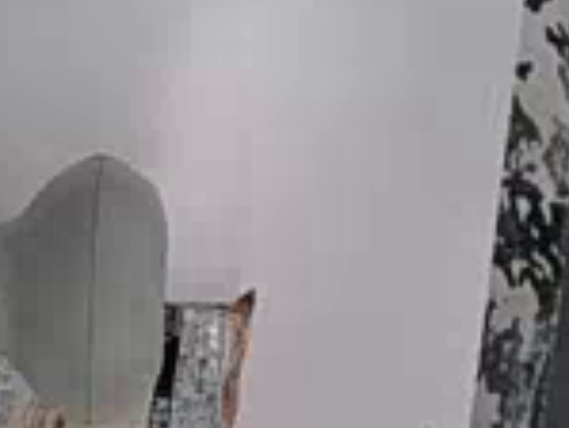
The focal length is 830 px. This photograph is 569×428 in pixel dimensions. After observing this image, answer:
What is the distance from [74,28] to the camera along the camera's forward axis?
37.8 cm

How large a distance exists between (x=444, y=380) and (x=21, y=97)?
31.9cm

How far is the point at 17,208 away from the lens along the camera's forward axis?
0.347 metres

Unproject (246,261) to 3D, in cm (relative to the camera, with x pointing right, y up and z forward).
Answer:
(-2.1, -2.5, 43.2)

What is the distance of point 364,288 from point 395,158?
86 millimetres

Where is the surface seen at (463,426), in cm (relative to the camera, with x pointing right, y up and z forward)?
(11.1, -13.5, 53.9)

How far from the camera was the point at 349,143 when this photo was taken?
49.8cm

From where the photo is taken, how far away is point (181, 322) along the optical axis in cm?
31.7

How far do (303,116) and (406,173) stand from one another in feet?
0.294

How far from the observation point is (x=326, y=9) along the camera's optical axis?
0.499 meters

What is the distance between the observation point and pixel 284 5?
475mm

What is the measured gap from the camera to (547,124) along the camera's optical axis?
2.165 metres

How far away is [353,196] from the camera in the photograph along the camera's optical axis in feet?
1.625

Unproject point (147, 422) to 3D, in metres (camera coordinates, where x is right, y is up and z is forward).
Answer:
(-0.051, -0.077, 0.300)

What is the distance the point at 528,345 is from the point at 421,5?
1594mm

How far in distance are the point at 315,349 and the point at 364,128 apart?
0.138 metres

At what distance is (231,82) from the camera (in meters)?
0.441
